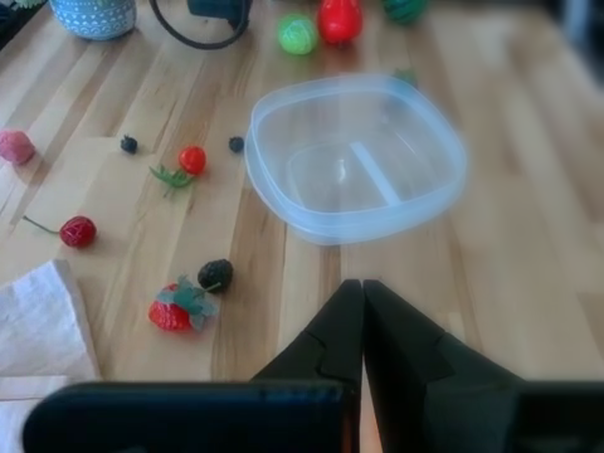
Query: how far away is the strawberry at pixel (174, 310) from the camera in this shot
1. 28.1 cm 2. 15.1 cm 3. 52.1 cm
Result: 1
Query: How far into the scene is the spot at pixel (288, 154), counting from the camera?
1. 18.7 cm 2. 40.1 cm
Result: 2
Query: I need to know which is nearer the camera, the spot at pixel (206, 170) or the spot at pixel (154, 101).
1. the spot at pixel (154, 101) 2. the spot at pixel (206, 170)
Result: 2
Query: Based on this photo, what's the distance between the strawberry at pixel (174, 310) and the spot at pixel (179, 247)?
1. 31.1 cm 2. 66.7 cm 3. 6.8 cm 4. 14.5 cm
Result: 3
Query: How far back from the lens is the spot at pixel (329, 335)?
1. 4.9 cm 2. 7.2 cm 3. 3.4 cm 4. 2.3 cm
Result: 2
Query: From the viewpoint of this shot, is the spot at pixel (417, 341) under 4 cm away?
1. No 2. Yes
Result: 1
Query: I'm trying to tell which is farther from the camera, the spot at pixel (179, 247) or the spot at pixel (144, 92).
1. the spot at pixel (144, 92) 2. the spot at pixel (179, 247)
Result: 1
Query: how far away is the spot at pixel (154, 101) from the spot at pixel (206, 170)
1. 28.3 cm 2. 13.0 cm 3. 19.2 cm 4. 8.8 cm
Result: 2
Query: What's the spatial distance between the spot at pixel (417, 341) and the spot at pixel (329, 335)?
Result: 1.5 cm.
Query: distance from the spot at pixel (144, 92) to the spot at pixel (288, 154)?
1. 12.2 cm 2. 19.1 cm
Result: 2
